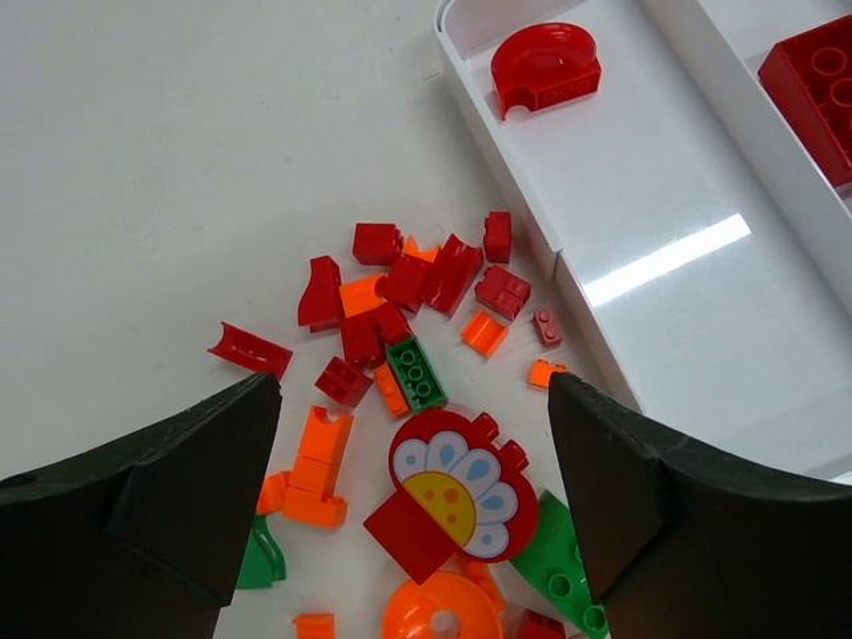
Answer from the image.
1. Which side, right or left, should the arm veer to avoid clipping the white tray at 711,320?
Left.
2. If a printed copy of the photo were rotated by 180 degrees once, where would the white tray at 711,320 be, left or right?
Left.
